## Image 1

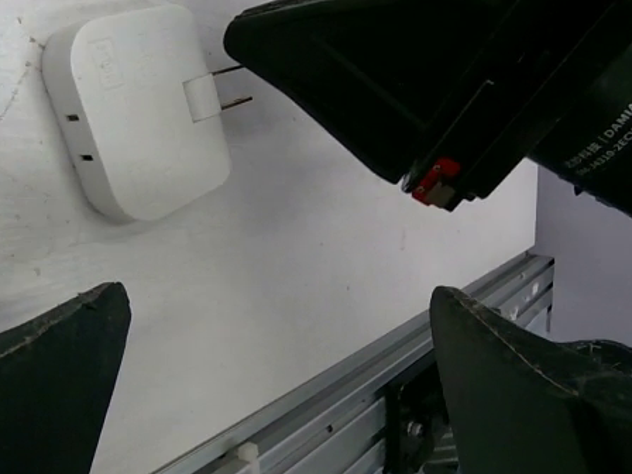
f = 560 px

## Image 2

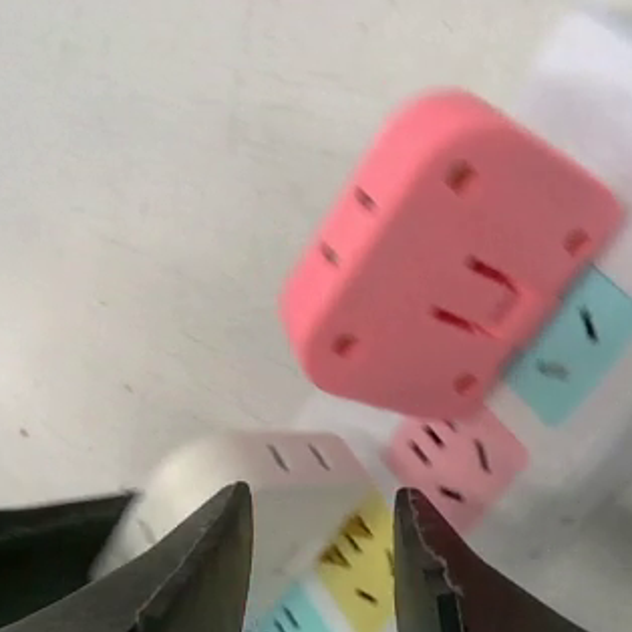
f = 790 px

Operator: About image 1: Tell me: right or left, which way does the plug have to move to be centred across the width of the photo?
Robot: right
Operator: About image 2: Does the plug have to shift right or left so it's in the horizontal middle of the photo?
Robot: left
